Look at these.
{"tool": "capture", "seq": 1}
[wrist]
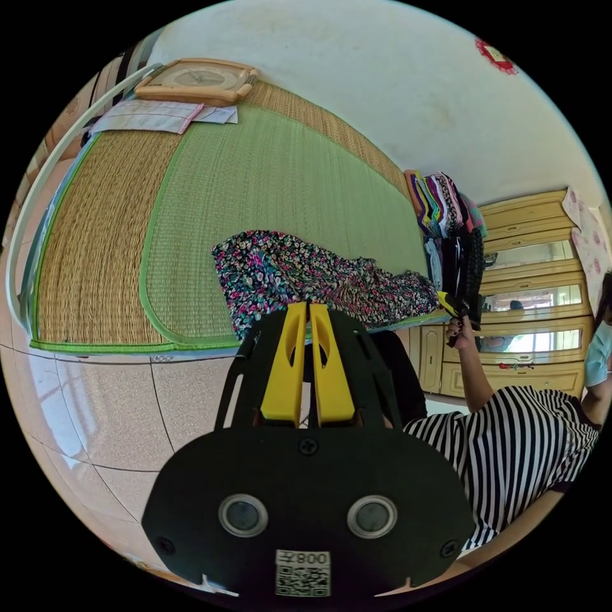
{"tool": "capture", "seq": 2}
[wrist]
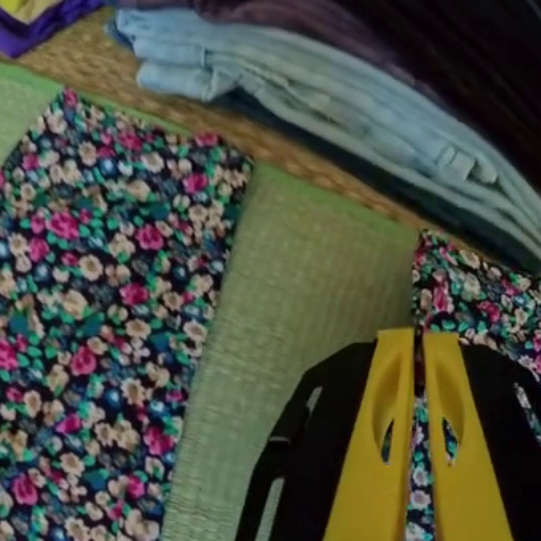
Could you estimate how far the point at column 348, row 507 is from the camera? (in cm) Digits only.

6.3

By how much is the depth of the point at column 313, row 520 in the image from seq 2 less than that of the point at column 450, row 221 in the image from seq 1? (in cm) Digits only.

87.1

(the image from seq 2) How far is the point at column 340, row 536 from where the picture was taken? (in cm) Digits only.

5.8

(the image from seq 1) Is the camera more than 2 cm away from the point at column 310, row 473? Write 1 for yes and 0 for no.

1

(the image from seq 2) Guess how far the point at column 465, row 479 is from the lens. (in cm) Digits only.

6.0

